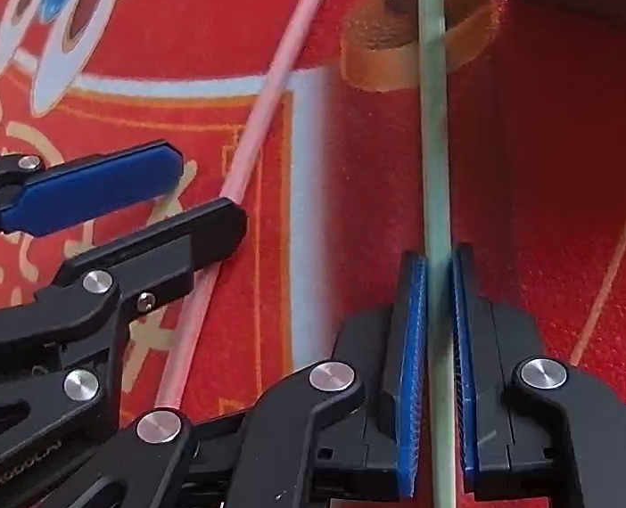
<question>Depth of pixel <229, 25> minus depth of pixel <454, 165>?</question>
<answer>4.4 cm</answer>
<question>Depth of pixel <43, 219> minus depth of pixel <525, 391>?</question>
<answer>7.4 cm</answer>
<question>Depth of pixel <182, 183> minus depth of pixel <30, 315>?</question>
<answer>7.1 cm</answer>
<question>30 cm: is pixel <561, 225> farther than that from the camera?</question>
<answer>nope</answer>
